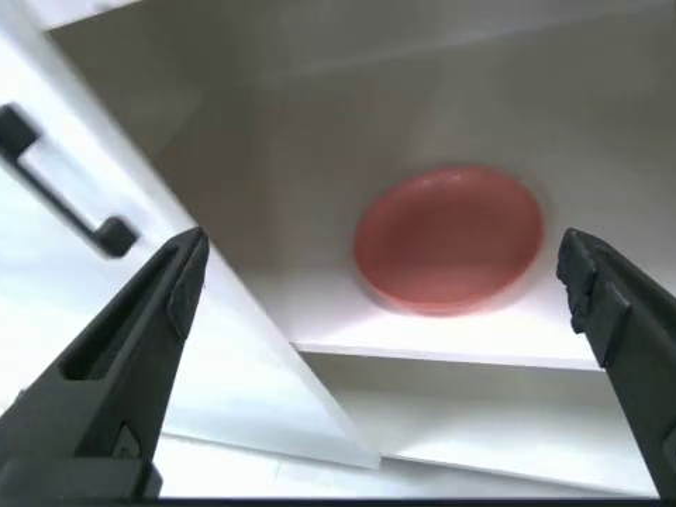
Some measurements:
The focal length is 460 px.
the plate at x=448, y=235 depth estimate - 40.3 centimeters
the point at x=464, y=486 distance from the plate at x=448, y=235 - 43.6 centimeters
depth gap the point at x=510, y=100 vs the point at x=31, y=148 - 25.4 centimeters
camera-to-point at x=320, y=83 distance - 67.5 centimeters
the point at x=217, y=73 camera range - 79.4 centimeters
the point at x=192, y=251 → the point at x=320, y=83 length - 61.2 centimeters
